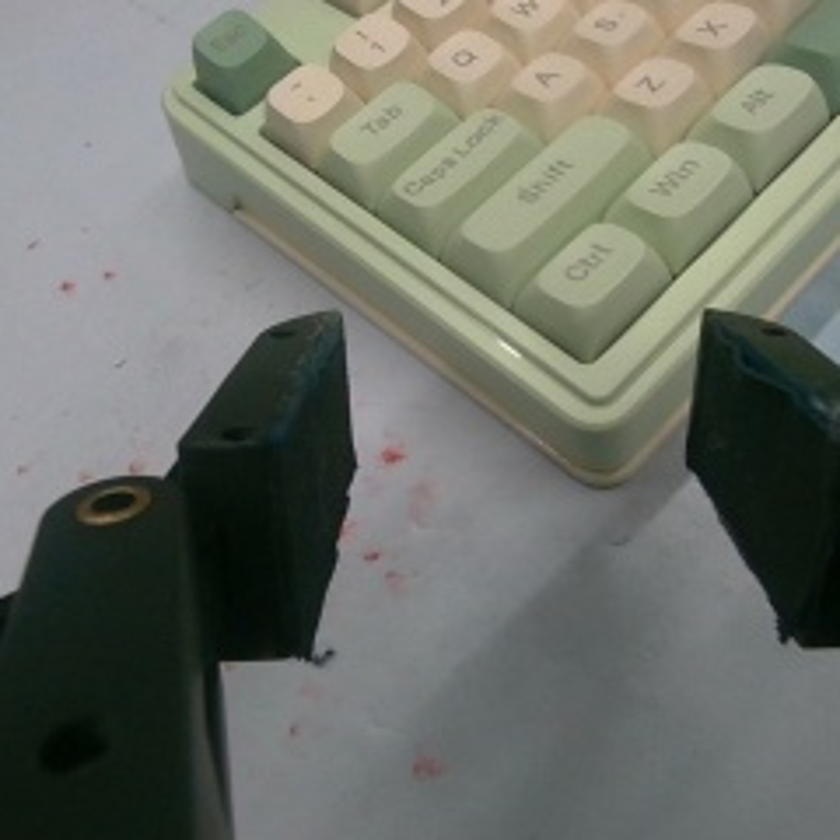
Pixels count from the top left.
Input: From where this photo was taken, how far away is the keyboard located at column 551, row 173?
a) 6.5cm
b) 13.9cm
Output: b
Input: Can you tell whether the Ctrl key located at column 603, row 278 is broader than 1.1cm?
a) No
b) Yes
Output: b
